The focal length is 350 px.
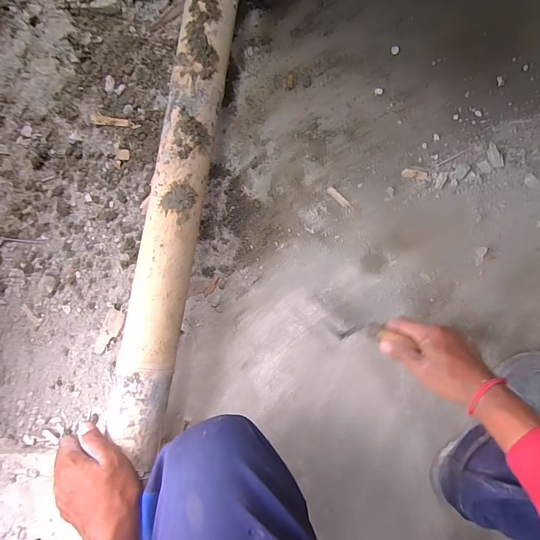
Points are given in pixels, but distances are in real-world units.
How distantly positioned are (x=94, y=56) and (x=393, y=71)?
49.0cm

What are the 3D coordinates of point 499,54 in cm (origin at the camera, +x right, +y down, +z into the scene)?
(39.3, -36.9, 59.9)

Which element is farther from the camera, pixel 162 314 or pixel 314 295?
pixel 314 295

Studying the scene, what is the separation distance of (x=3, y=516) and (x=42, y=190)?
18.98 inches

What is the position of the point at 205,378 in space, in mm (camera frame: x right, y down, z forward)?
(-103, 175, 562)

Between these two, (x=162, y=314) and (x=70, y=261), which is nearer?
(x=162, y=314)

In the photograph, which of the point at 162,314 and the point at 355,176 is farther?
the point at 355,176

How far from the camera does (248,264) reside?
570mm

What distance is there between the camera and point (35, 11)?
533 millimetres

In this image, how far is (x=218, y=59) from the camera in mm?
474

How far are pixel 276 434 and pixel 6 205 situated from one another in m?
0.557

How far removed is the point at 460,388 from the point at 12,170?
699mm

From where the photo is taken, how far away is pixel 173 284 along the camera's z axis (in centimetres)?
45.2

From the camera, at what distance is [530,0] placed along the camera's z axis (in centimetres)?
60.1

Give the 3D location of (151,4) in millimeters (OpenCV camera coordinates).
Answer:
(-195, -435, 574)

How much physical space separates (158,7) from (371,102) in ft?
1.260

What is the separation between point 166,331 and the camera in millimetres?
449

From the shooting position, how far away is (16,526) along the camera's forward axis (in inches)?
19.62

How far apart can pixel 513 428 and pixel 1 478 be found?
67.0 cm

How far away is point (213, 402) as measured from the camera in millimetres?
558

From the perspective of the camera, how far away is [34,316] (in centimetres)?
54.9
